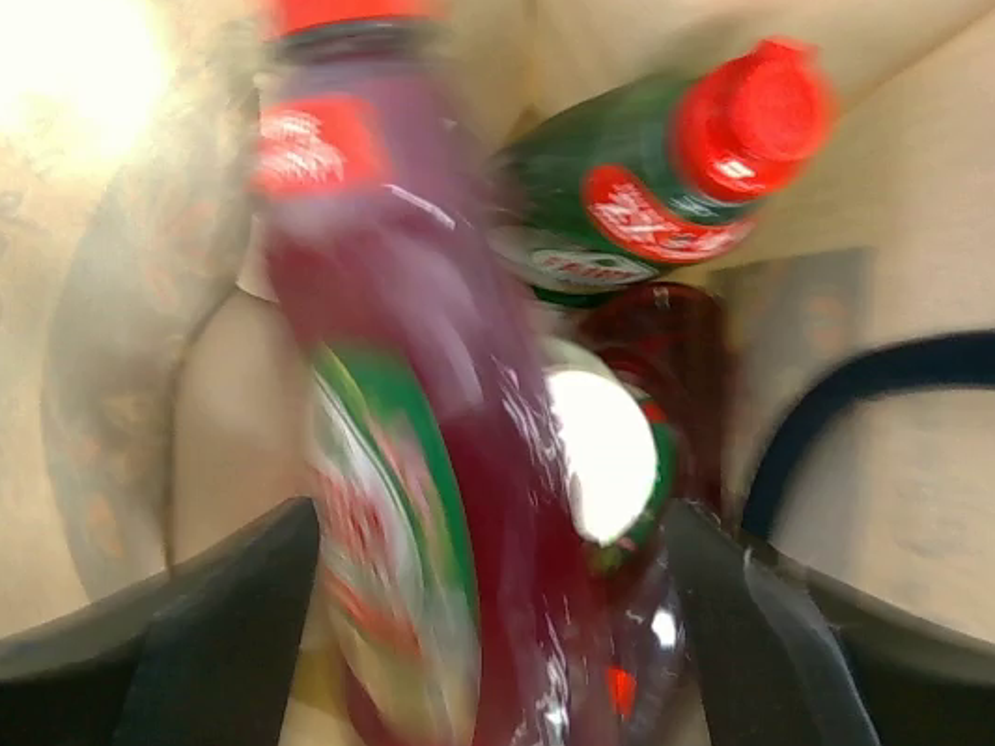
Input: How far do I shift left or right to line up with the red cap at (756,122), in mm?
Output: right by 54 mm
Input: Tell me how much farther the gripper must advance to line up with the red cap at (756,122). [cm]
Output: ~6.5 cm
